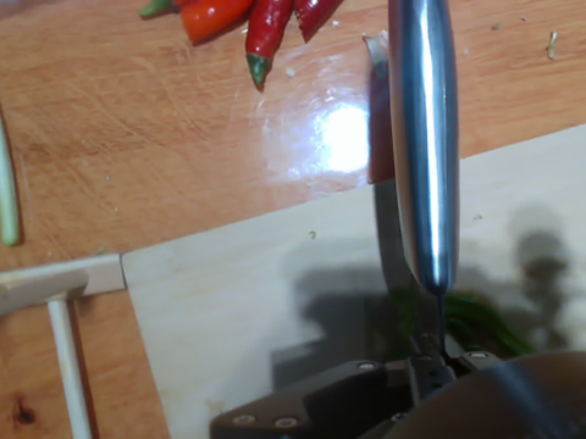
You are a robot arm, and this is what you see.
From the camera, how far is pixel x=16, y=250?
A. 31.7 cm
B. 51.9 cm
A
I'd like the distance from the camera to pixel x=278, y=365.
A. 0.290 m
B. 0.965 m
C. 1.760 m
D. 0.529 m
A
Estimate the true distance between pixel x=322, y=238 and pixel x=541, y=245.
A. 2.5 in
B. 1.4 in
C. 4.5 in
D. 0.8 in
C
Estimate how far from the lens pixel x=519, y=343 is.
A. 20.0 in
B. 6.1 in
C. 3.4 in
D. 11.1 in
D
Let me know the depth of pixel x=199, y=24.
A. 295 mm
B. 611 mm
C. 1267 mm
A
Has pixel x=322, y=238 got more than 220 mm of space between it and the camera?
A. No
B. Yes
B
